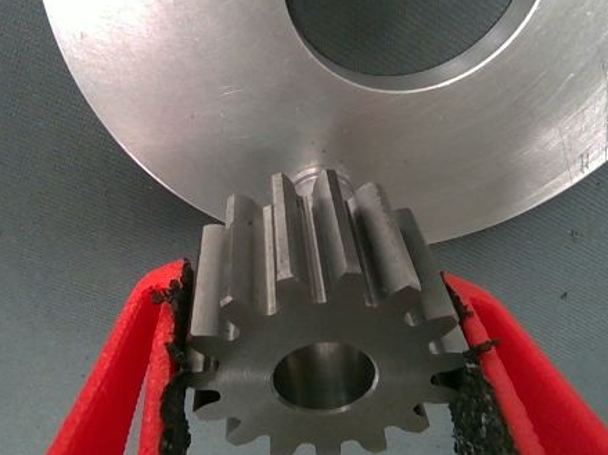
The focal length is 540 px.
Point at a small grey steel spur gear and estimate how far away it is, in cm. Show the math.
Position in the image: (324, 336)
Opposite edges: (191, 315), (456, 315)
Size in the image = 456 − 191 = 265 px
True size ≈ 3.6 cm
Depth = focal length × true size / size in the image = 540 × 3.6 / 265 = 7.3 cm
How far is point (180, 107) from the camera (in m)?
0.11
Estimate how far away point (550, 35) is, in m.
0.10
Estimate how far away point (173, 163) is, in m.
0.11
